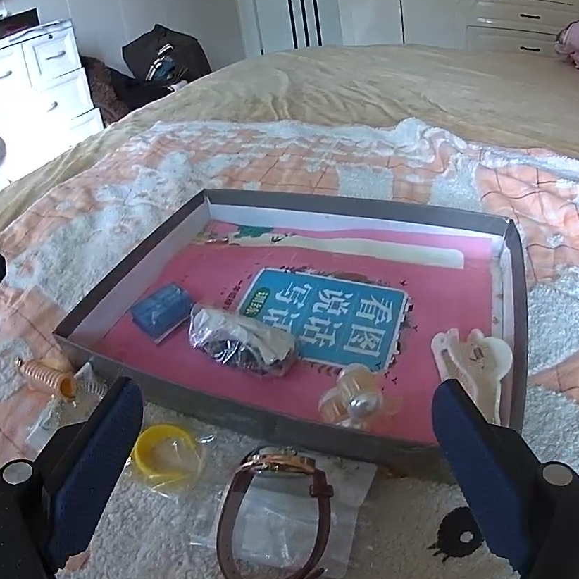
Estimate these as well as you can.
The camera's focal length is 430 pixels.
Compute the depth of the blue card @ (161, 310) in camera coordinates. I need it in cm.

30.7 cm

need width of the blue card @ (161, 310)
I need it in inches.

1.8 in

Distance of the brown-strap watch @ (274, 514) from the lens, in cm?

19.1 cm

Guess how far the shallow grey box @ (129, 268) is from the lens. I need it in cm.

35.3 cm

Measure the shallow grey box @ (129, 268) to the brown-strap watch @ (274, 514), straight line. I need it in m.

0.241 m

